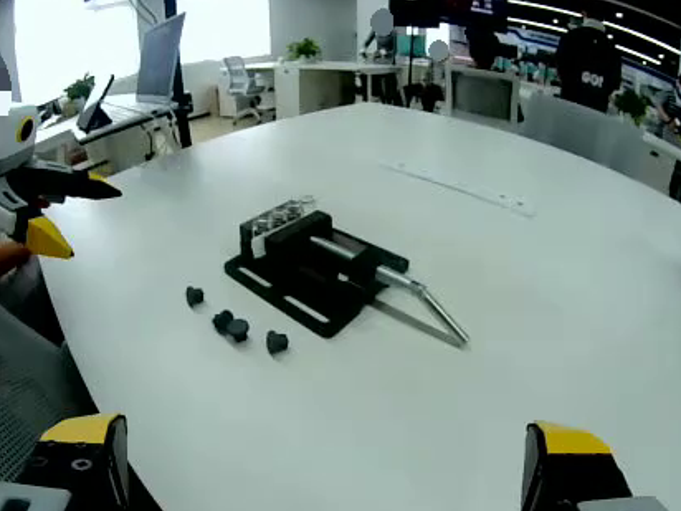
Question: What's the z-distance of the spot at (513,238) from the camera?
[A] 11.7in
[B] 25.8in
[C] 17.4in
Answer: C

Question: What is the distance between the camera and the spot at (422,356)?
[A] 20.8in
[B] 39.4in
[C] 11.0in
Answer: C

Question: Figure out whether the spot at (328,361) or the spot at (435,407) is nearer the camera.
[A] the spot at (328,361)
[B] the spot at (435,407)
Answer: B

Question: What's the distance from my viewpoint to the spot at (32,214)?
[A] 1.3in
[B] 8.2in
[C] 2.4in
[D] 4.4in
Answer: B

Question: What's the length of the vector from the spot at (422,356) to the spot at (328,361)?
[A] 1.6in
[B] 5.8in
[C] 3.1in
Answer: C

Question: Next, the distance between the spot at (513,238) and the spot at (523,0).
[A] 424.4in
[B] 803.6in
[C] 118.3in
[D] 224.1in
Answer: D

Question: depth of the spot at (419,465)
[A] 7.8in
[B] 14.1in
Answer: A

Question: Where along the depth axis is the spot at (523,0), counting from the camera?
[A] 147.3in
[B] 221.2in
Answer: A

